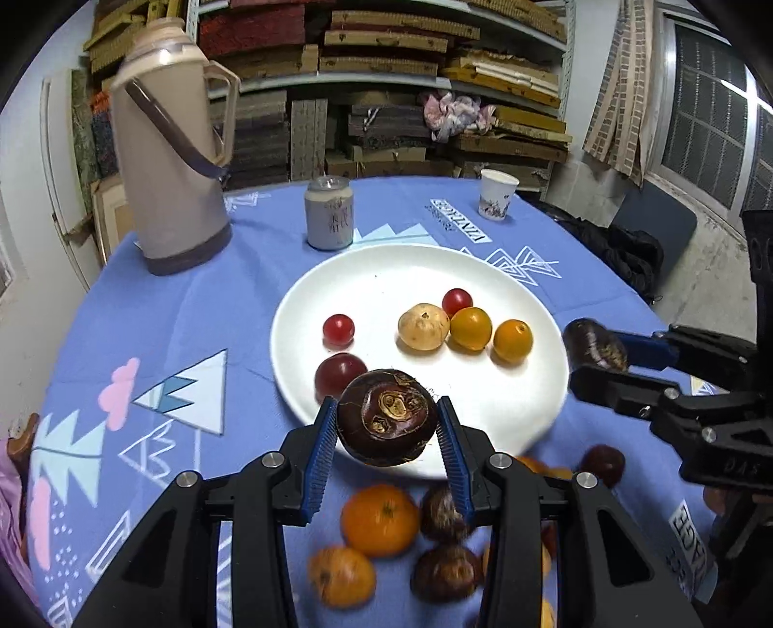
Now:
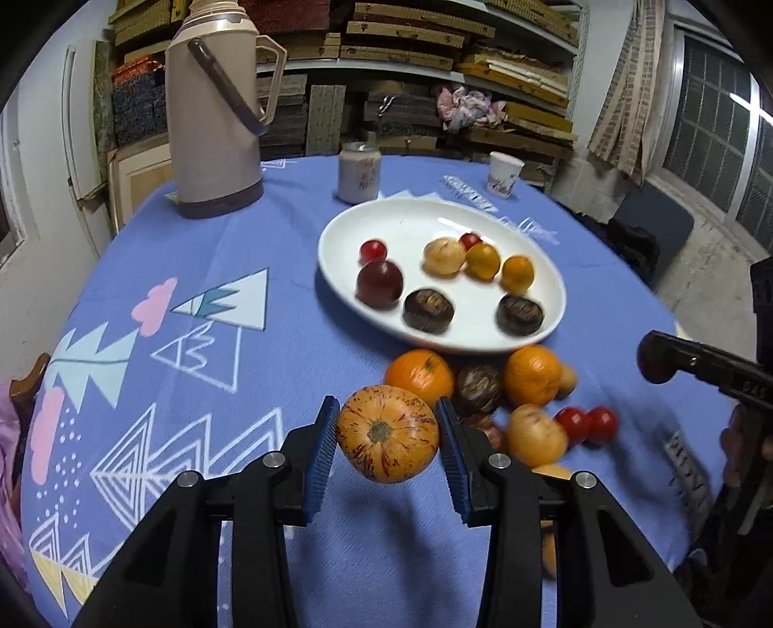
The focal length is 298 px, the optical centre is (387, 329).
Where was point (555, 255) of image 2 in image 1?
[557, 297]
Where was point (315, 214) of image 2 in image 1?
[281, 270]
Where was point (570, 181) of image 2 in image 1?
[567, 183]
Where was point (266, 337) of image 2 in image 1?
[224, 445]
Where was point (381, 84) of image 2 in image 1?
[365, 96]
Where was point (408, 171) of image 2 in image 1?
[391, 197]
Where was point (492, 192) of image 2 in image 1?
[484, 215]
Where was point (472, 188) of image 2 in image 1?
[461, 213]
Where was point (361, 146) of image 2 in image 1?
[329, 182]
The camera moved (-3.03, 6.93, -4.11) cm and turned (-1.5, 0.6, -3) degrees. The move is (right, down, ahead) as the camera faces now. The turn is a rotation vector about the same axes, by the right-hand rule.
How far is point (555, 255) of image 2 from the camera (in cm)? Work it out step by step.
Same point in image 1: (557, 297)
Lens distortion: too large to triangulate
Estimated depth ≈ 39.3 cm
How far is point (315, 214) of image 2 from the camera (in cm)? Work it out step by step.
Same point in image 1: (281, 270)
Lens distortion: too large to triangulate
Estimated depth ≈ 38.8 cm
